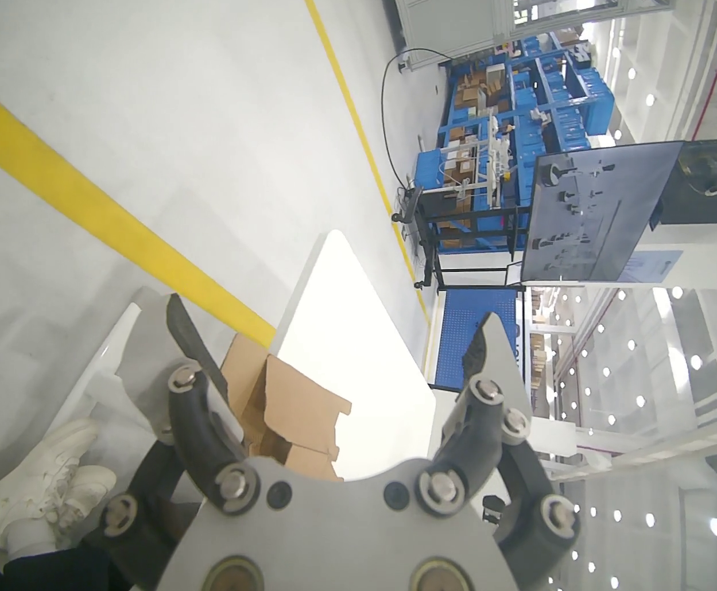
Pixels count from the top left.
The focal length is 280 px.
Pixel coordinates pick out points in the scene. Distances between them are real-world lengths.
Prompt: Determine the distance from the spot at pixel (395, 405) to the spot at pixel (339, 34). Round it.
Response: around 6 feet

Prompt: Nearer to camera: the spot at pixel (254, 288), or the spot at pixel (433, 108)?
Response: the spot at pixel (254, 288)

Prompt: which of the spot at pixel (395, 405) and the spot at pixel (339, 34) does the camera see from farther away
Response: the spot at pixel (339, 34)

Prompt: Determine whether the spot at pixel (613, 564) is positioned at a distance of less than 6 feet from the camera.
Response: no

Prompt: Which of the spot at pixel (599, 265) and the spot at pixel (371, 187) is the camera farther from?
Response: the spot at pixel (599, 265)

